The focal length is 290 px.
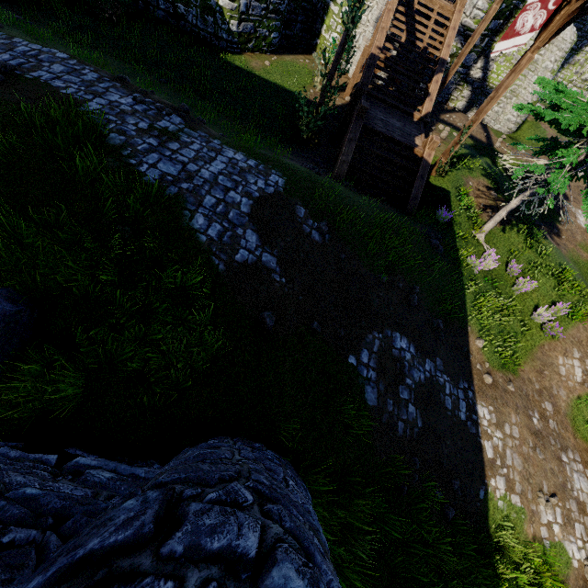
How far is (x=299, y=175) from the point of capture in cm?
814

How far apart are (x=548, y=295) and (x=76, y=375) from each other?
15.8 m

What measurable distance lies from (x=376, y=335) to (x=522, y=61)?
10.6 meters

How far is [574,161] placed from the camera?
9.52 meters

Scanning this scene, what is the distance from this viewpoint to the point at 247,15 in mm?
14984

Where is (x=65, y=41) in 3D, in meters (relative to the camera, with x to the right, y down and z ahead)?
(-8.18, -9.03, 10.53)

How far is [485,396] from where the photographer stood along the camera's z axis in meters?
8.95

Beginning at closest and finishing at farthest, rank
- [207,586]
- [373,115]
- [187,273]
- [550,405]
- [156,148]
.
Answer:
[207,586] → [187,273] → [156,148] → [550,405] → [373,115]

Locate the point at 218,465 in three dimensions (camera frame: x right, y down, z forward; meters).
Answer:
(-0.66, 1.50, 2.58)

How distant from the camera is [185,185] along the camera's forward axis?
5.86m

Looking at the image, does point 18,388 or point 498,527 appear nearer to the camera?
point 18,388

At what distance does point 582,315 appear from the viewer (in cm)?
1136

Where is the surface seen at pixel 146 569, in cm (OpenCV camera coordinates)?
(-66, 123, 132)

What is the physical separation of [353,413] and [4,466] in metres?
4.85

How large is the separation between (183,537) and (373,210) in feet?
30.6

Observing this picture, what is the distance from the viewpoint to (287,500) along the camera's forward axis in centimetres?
252

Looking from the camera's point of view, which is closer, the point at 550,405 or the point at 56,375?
the point at 56,375

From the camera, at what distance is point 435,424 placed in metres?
7.36

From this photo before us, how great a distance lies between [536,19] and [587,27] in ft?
81.3

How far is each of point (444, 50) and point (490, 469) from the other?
651 inches

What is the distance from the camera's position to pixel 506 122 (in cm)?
2088

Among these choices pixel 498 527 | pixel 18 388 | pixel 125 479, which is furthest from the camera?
pixel 498 527

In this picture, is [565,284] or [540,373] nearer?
[540,373]
